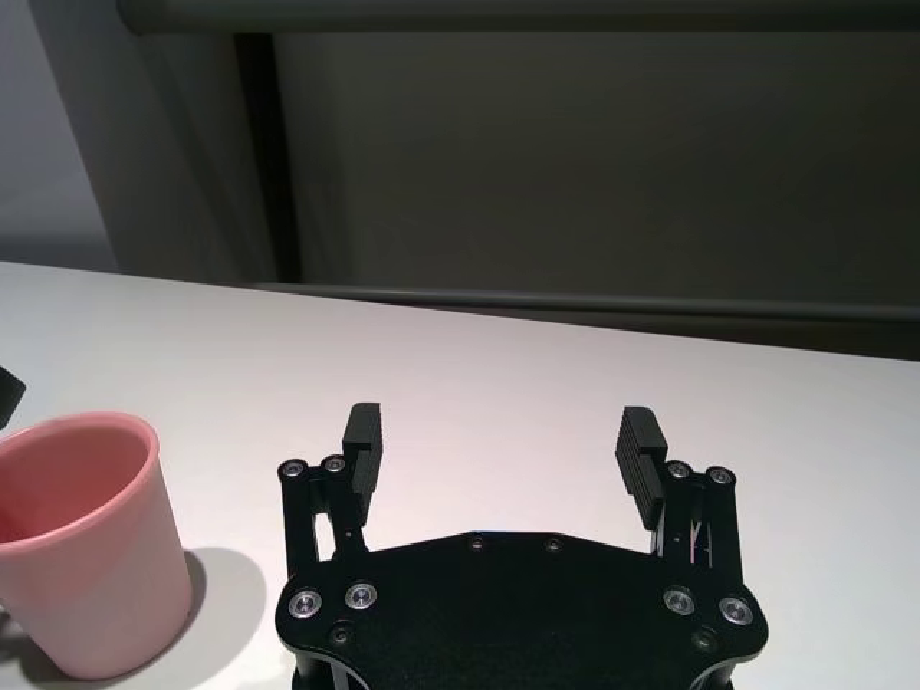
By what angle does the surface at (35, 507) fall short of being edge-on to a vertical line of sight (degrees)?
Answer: 4
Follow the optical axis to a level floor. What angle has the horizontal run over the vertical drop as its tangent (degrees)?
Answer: 59
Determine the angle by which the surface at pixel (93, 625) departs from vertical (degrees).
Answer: 6
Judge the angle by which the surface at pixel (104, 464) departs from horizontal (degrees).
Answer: 85
